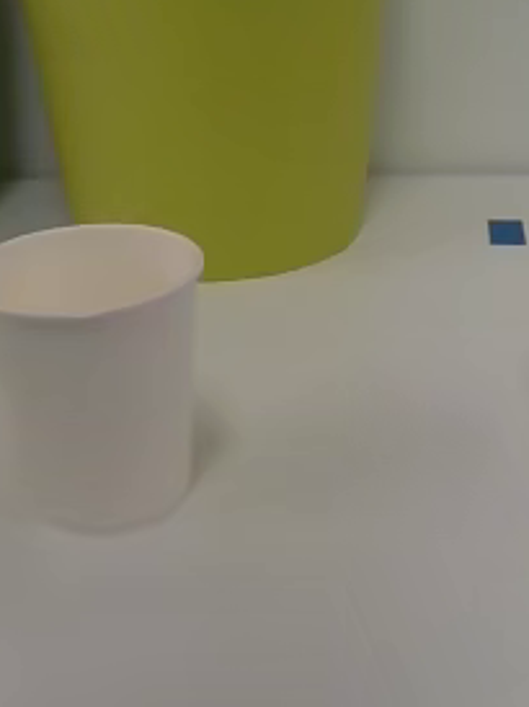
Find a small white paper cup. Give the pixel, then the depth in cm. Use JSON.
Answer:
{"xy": [89, 378], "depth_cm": 28.8}

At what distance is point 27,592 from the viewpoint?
29.9cm

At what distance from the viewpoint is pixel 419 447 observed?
1.186ft

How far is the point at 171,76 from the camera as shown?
0.456 m

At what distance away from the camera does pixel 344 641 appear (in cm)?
27.5

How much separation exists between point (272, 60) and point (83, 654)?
28.7 cm

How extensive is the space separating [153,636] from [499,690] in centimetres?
9.5

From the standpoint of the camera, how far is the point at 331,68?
0.478m

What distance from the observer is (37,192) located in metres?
0.644

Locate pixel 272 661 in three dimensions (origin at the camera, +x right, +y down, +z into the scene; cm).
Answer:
(0.2, 8.3, 26.9)

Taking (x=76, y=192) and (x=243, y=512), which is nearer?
(x=243, y=512)

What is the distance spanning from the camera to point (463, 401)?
1.275 ft

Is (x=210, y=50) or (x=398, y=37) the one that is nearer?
(x=210, y=50)

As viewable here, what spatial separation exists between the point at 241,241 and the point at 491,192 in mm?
189

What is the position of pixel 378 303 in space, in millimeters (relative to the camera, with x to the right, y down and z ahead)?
(53, -23, 474)

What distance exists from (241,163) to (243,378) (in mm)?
119

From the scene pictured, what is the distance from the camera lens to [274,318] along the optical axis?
0.464 metres

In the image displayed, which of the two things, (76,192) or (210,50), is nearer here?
(210,50)
